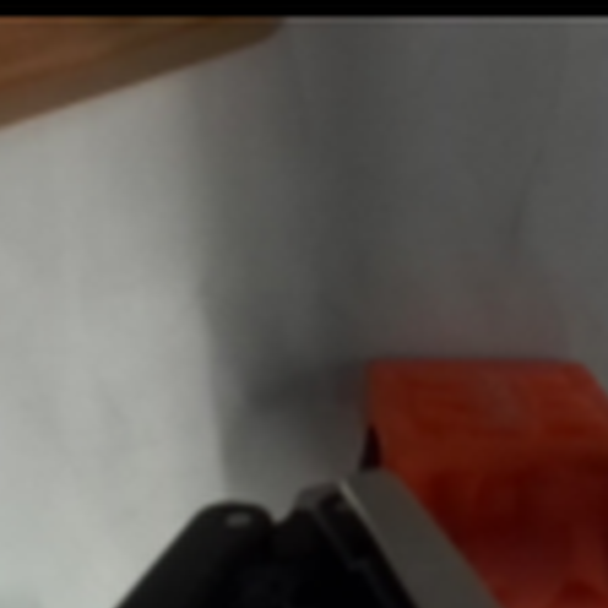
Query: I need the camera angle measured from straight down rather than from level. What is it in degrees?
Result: 11 deg
